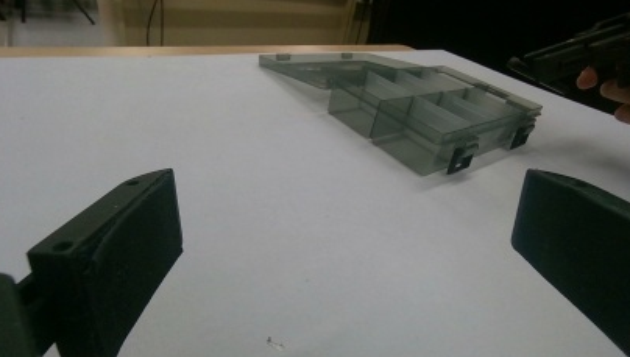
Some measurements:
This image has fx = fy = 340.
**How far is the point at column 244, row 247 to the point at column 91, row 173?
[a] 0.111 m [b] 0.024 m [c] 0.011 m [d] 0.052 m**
[a] 0.111 m

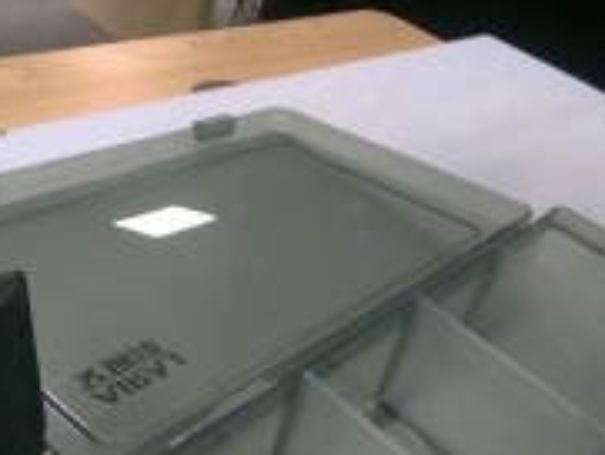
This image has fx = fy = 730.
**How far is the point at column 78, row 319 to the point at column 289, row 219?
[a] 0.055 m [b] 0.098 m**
[b] 0.098 m

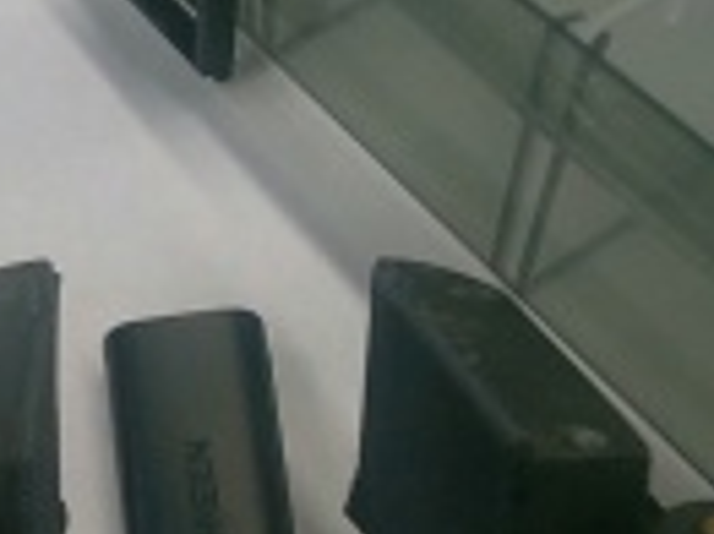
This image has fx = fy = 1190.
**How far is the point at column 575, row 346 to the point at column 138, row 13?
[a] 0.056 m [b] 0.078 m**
[b] 0.078 m

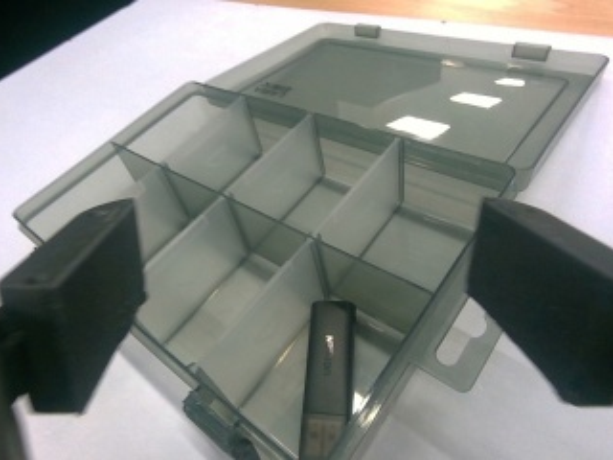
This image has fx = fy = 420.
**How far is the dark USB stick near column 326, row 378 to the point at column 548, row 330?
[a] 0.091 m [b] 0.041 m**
[a] 0.091 m

